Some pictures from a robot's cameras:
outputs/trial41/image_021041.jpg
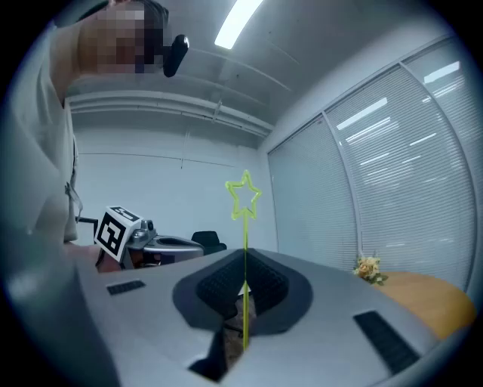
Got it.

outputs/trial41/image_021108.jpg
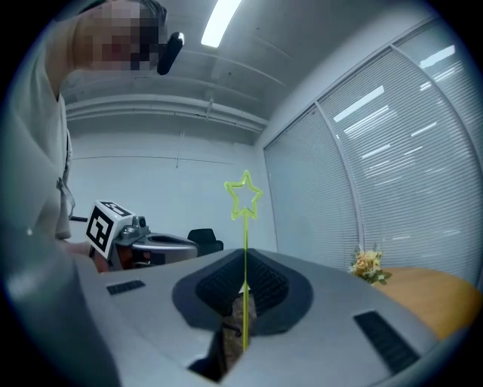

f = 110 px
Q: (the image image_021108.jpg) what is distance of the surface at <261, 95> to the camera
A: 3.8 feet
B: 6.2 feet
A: B: 6.2 feet
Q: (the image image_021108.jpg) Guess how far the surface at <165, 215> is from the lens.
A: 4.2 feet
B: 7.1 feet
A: A: 4.2 feet
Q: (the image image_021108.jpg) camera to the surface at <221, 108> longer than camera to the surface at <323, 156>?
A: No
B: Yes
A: B: Yes
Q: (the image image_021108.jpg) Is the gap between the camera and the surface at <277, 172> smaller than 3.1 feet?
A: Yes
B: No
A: B: No
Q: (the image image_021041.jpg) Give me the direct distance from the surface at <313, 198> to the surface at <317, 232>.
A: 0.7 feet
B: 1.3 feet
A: B: 1.3 feet
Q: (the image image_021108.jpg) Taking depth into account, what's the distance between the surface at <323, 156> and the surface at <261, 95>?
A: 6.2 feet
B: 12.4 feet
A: A: 6.2 feet
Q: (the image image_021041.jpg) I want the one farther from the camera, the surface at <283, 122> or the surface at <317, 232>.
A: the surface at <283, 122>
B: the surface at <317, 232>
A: A: the surface at <283, 122>
